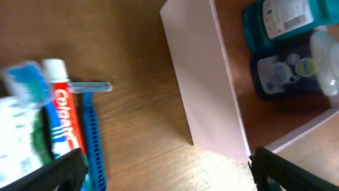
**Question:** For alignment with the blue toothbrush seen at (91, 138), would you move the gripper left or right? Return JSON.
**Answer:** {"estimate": "left"}

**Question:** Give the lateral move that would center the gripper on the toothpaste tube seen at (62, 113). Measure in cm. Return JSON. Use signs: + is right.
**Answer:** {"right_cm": -9.6}

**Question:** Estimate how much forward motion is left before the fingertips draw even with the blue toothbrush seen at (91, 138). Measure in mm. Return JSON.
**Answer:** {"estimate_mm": 65}

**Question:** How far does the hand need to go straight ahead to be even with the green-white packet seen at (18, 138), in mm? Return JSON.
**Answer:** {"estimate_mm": 36}

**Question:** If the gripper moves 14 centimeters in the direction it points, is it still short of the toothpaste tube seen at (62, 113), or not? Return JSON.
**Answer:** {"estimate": false}

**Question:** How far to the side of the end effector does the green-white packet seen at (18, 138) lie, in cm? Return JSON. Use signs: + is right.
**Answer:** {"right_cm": -12.0}

